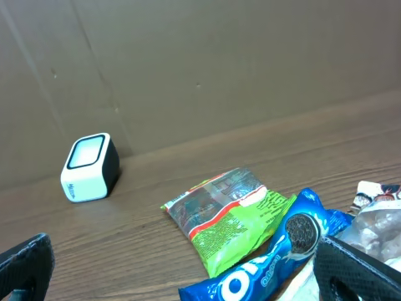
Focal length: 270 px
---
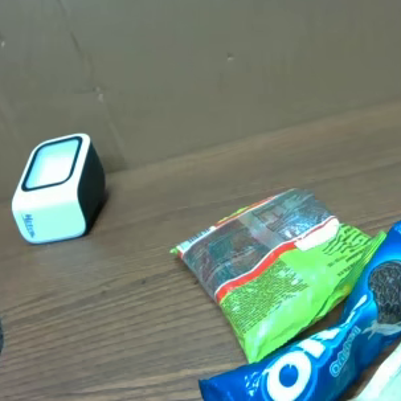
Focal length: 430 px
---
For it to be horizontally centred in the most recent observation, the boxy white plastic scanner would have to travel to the right.
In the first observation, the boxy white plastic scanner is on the left.
